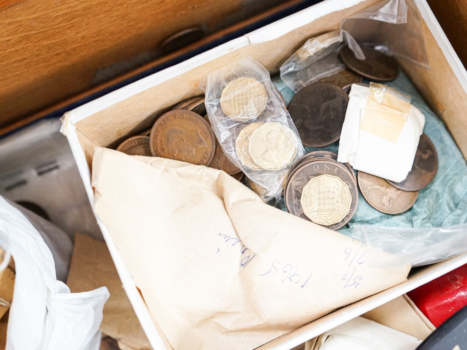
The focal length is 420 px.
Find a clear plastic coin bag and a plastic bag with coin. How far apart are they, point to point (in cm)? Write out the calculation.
Clear plastic coin bag: at (253, 124), depth ≈ 19.2 cm
Plastic bag with coin: at (429, 241), depth ≈ 16.8 cm
Offset in the image plane ≈ 8.7 cm
Depth offset = 19.2 − 16.8 = 2.4 cm
Straight-line distance = √(offset in the image plane² + depth offset²) = √(8.7² + 2.4²) = 9.0 cm
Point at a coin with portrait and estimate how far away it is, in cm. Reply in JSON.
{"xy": [182, 138], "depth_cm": 19.3}
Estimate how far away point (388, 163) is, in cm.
18.7
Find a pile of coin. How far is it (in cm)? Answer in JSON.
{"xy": [321, 190], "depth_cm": 18.7}
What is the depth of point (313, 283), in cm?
16.7
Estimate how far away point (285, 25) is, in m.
0.180
